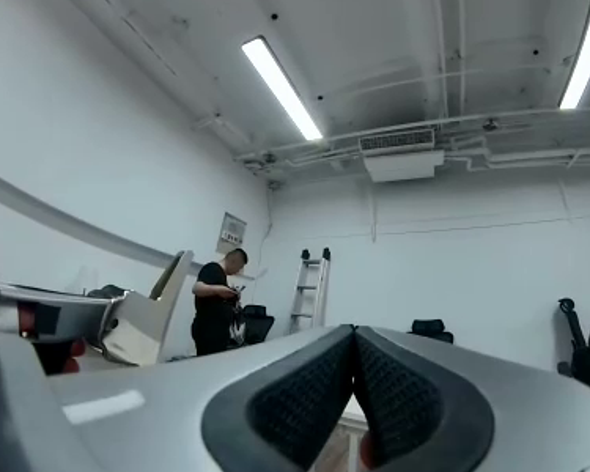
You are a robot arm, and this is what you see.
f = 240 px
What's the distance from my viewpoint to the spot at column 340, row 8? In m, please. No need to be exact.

5.9 meters.

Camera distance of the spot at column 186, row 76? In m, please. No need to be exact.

8.9 meters.

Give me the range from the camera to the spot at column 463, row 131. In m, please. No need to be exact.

8.5 meters.

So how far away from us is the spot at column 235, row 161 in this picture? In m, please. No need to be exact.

13.3 meters.

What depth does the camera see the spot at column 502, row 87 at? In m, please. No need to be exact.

6.9 meters.

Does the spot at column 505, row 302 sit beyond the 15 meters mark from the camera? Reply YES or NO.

NO.

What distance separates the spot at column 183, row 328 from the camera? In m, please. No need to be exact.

10.5 meters.

